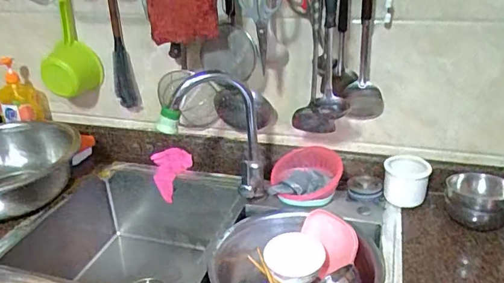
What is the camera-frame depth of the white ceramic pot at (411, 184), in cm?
105.9
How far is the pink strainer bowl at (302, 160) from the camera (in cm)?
109.5
